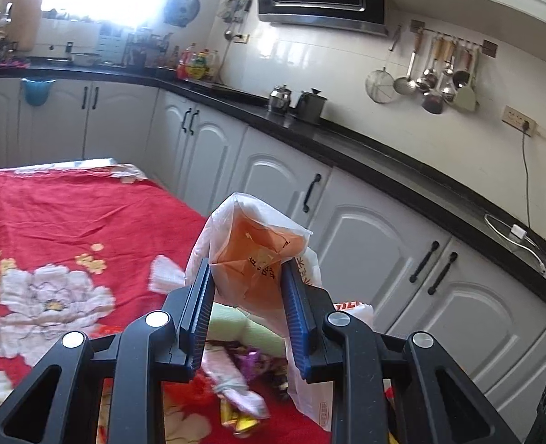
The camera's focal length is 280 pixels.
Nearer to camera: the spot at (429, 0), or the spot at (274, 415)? The spot at (274, 415)
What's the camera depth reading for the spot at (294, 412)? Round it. Around 25cm
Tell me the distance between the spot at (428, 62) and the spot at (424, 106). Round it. Around 21cm
